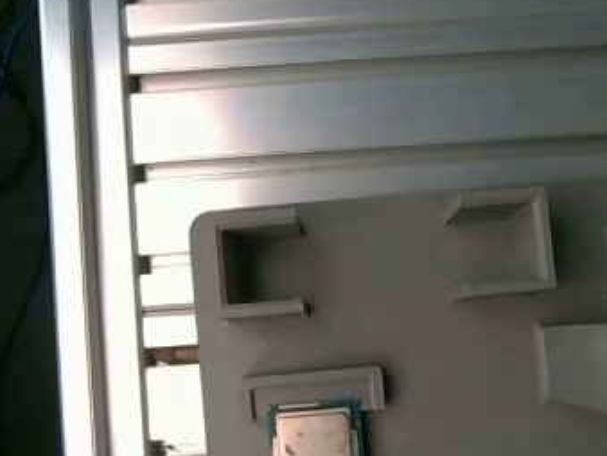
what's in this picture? A grey fixture plate with raised brackets sits on slotted aluminium profiles, with a cpu partly in view at the bottom edge.
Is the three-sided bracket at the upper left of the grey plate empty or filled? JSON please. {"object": "upper-left three-sided bracket", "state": "empty"}
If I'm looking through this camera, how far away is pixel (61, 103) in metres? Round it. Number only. 0.32
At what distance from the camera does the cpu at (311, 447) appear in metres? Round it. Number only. 0.28
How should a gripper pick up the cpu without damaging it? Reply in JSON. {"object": "cpu", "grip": "hold gently by the edges", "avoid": "touching the contacts on the underside", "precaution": "use ESD protection"}
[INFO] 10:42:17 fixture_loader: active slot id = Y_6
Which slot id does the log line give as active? The active slot id is Y_6.
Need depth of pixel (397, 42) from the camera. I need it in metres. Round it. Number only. 0.32
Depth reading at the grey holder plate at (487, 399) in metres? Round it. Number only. 0.29
